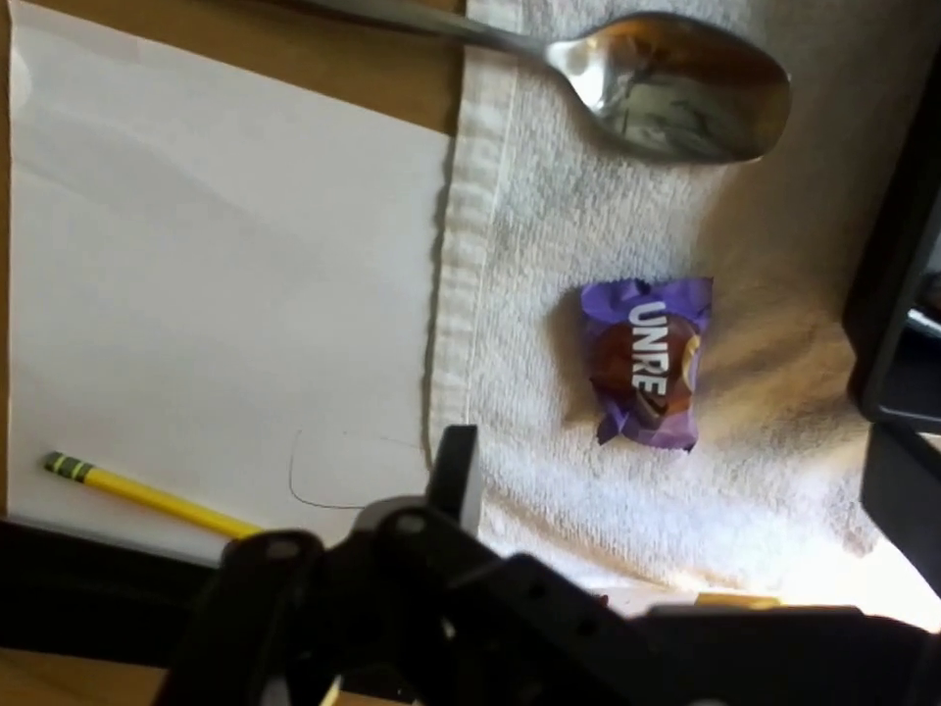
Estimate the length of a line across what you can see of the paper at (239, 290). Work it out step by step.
True size ≈ 14.3 cm
Opposite edges: (10, 275), (431, 303)
Size in pixels = √((431 − 10)² + (303 − 275)²) = 422 px
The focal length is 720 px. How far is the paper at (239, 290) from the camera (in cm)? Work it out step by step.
Distance = focal length × true size / size in pixels = 720 × 14.3 / 422 = 24.4 cm
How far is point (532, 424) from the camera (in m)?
0.269
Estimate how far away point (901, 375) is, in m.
0.225
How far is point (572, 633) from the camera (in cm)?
8.3
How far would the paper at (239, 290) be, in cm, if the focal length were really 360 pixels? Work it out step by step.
Distance = focal length × true size / size in pixels = 360 × 14.3 / 422 = 12.2 cm
